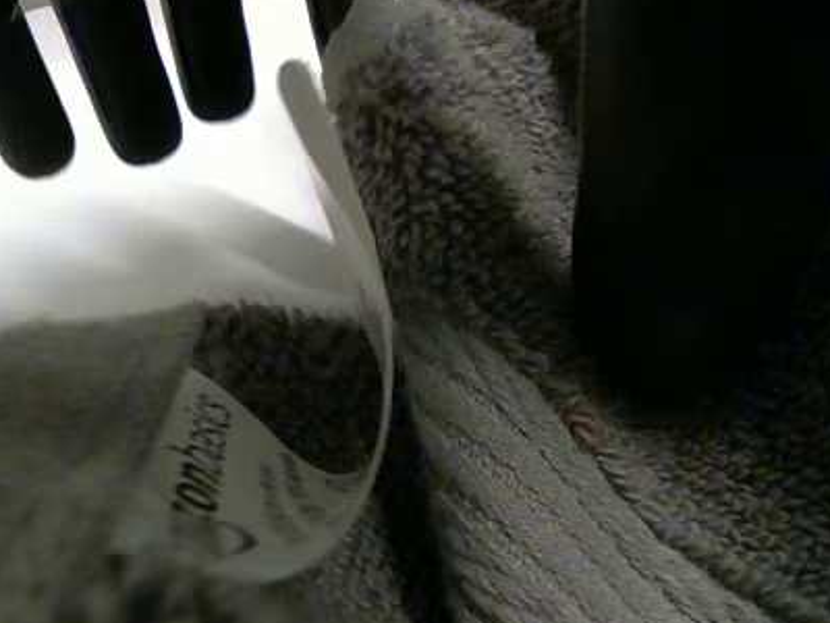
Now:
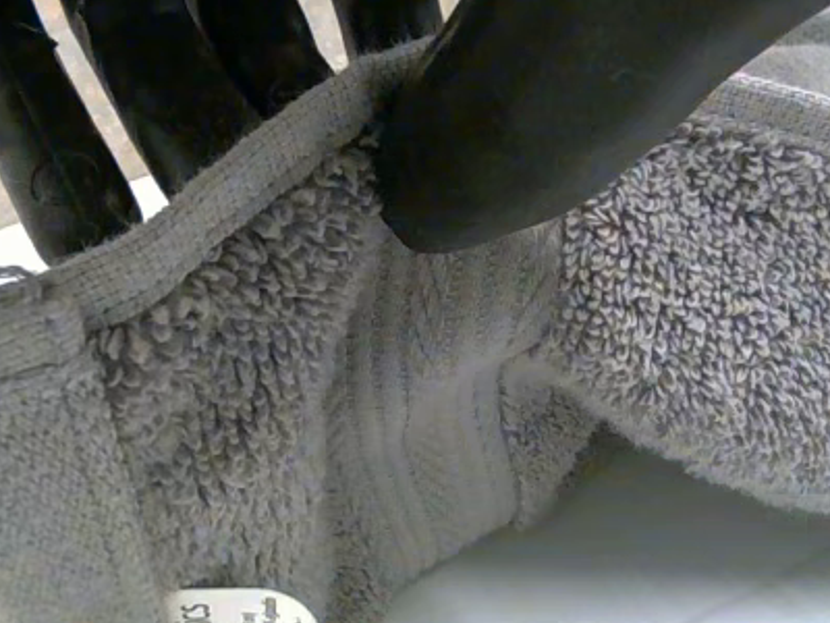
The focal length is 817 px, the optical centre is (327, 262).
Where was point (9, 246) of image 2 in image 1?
out of view
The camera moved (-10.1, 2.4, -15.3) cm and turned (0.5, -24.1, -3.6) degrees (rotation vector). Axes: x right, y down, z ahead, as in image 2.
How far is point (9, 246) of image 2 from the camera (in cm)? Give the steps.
In image 1: out of view, so can't triangulate
Depth: about 59.4 cm
